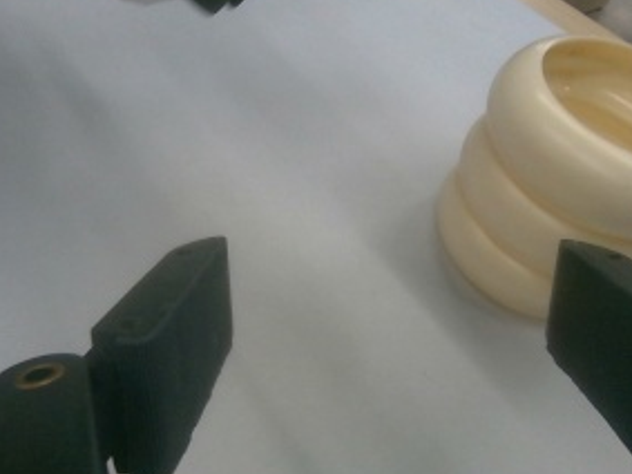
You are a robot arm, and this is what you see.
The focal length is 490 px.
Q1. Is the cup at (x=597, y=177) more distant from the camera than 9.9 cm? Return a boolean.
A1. True

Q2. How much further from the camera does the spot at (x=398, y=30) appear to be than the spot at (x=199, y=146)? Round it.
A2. Approx. 10 cm.

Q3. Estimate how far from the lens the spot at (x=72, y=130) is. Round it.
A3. Approx. 27 cm.

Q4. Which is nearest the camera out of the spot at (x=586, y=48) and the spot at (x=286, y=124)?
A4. The spot at (x=586, y=48).

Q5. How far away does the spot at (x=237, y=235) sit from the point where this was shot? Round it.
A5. Approx. 24 cm.

